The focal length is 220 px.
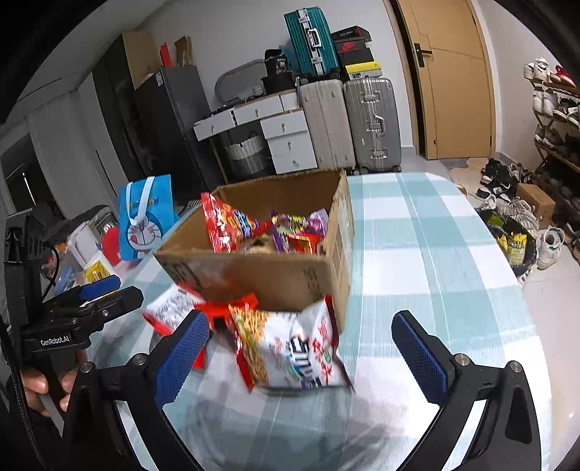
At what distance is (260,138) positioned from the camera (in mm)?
2111

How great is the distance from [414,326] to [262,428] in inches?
6.94

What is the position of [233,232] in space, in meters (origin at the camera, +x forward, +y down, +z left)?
(0.270, -0.024, 0.084)

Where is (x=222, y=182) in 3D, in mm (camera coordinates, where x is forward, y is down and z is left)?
(2438, -815, 915)

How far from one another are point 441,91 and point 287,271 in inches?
98.32

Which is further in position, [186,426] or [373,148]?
[373,148]

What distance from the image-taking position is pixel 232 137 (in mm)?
2205

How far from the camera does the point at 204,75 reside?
191.4cm

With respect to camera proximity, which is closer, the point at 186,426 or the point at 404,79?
the point at 186,426

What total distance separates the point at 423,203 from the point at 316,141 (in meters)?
1.738

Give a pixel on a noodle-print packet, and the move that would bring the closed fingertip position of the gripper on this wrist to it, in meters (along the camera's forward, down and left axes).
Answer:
[293,351], offset (0.024, 0.038, 0.006)

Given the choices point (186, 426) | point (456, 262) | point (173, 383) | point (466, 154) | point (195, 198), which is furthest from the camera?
point (195, 198)

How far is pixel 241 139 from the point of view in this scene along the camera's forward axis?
7.354ft

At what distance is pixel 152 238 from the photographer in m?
0.632

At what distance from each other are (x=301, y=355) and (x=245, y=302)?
2.86 inches

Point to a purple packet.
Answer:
(315, 221)

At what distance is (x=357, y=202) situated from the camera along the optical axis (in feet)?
1.417

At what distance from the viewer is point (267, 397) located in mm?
185

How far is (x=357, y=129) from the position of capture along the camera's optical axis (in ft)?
5.405

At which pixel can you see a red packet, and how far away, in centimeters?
[221, 225], 26.1 centimeters
